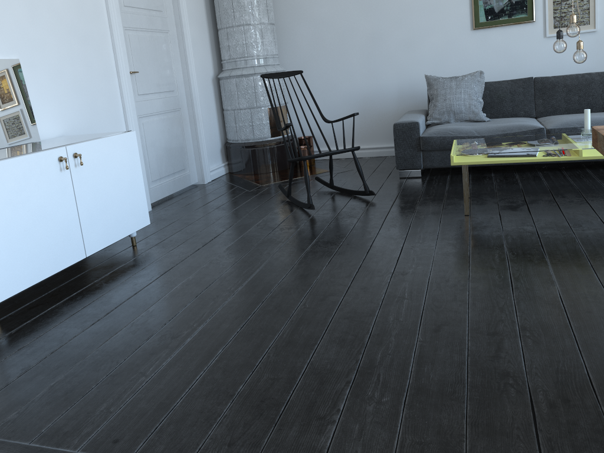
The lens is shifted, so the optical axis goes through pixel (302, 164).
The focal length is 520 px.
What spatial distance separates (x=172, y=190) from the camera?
4.73 meters

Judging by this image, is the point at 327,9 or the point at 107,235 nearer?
the point at 107,235

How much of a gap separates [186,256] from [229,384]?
4.62 ft

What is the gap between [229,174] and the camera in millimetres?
5544

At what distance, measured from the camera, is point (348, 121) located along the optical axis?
568 cm

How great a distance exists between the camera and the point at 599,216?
2.95 metres

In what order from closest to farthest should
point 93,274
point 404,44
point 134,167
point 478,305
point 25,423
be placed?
point 25,423 → point 478,305 → point 93,274 → point 134,167 → point 404,44

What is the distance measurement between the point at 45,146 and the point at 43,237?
3617 mm

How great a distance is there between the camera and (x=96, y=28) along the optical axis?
3.79 m

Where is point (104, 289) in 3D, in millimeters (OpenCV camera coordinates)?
(-1009, 639, 2647)

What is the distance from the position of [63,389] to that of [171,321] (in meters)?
0.51

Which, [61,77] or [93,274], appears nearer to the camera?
[93,274]

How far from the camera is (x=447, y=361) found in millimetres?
1700

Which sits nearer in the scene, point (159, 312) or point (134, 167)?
point (159, 312)

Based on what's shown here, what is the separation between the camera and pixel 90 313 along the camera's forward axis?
2.38 m

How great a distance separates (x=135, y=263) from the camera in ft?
9.84

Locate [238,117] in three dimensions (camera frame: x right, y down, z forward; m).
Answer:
(-0.65, -0.49, 5.33)

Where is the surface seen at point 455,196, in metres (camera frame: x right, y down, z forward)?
(1.10, 0.23, 3.71)

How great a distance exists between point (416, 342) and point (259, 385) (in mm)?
569

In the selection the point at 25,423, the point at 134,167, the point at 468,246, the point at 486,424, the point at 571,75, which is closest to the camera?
the point at 486,424

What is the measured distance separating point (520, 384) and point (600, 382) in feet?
0.73

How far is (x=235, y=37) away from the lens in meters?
5.21

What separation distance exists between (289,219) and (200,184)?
185 centimetres
